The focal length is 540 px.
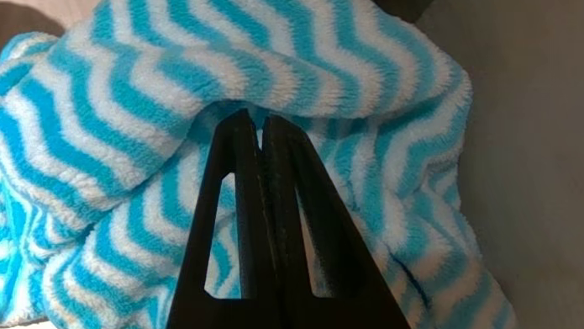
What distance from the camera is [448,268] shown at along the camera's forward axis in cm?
21.5

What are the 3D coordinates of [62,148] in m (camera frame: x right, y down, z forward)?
(-0.083, -0.006, 0.185)

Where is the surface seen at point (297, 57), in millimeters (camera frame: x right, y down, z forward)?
(1, -38, 192)

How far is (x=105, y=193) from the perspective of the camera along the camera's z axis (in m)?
0.193

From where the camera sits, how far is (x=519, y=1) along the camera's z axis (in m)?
0.218

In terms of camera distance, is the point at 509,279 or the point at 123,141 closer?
the point at 123,141

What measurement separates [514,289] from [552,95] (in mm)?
103

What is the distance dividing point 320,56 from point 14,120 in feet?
0.374

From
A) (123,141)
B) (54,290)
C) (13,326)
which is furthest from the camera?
(13,326)

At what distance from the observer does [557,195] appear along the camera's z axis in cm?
22.8

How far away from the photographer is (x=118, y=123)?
0.585 ft

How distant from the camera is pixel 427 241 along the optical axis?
214mm

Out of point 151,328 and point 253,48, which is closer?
point 253,48

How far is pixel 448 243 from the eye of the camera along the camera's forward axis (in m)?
0.217

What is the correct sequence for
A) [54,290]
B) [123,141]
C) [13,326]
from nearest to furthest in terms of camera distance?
1. [123,141]
2. [54,290]
3. [13,326]

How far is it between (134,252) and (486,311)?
0.138 meters

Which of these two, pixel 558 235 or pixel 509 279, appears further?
pixel 509 279

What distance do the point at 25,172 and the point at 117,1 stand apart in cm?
7.2

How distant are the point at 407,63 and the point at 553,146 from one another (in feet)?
0.223

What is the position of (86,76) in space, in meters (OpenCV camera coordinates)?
(-0.072, -0.031, 0.181)

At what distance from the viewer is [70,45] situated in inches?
7.37

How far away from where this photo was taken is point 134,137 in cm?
18.0

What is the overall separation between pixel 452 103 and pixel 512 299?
0.355ft
